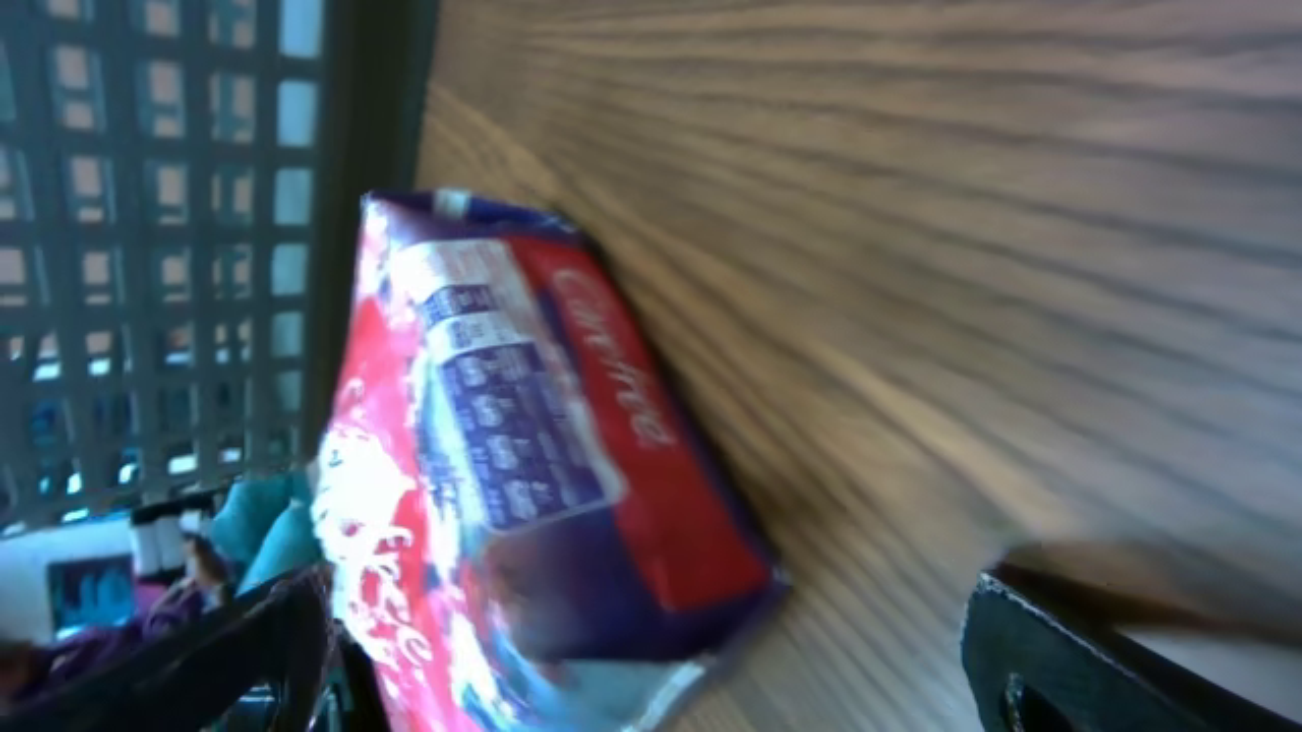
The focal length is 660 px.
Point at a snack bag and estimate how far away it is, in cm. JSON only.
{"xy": [558, 572], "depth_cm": 10.9}
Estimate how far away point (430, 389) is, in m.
0.13
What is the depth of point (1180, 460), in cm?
7.9
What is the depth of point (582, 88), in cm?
18.7
